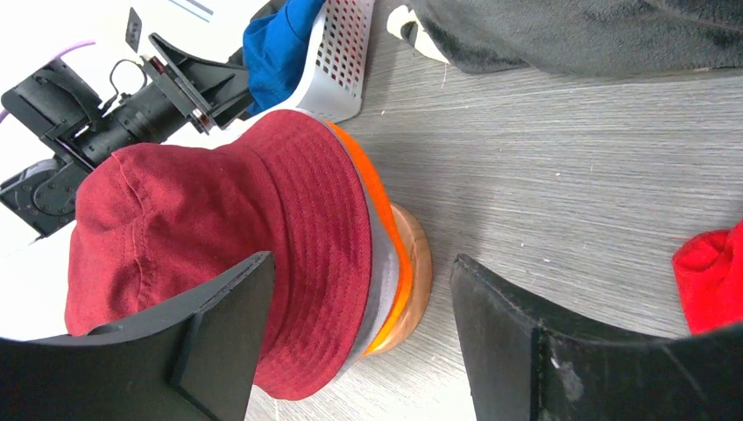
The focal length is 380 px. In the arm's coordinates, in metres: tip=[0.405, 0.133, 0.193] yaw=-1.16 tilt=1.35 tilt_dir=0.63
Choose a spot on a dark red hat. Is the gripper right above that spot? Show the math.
Dark red hat: at (184, 208)
Going straight down, the gripper lands at: (535, 307)
Offset right in the picture ≈ -0.099 m
Offset up in the picture ≈ 0.041 m
Picture right, in the arm's axes = (cos(yaw), sin(yaw)) = (cos(-1.16), sin(-1.16)) = (0.399, -0.917)
Picture up, in the arm's axes = (-sin(yaw), cos(yaw)) = (0.917, 0.399)
Move = offset right * picture right + offset up * picture up = -0.099 * (0.399, -0.917) + 0.041 * (0.917, 0.399) = (-0.002, 0.107) m
New position = tip + move = (0.405, 0.133) + (-0.002, 0.107) = (0.403, 0.240) m
Distance to move = sqrt((-0.002)^2 + 0.107^2) = 0.107 m
Lined up (within 0.02 m)? 0.107 >= 0.02, so no
